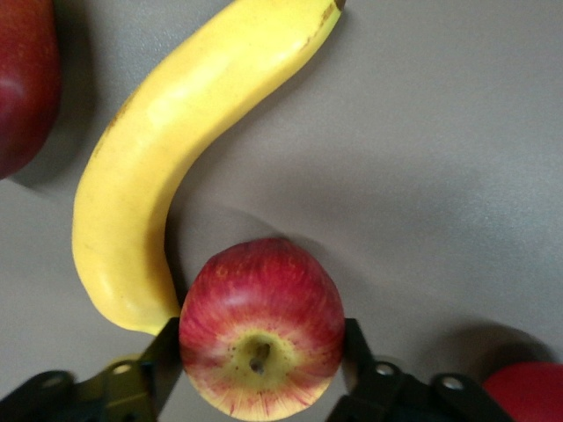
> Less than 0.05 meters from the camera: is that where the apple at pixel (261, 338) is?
no
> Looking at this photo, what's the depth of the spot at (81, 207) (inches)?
Approximately 5.7 inches.
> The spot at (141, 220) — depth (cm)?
The depth is 14.8 centimeters.
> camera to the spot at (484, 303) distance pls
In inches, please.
About 7.3 inches from the camera.
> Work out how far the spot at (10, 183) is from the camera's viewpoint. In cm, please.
The depth is 18.2 centimeters.
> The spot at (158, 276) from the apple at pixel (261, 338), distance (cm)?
That's roughly 6.6 centimeters.
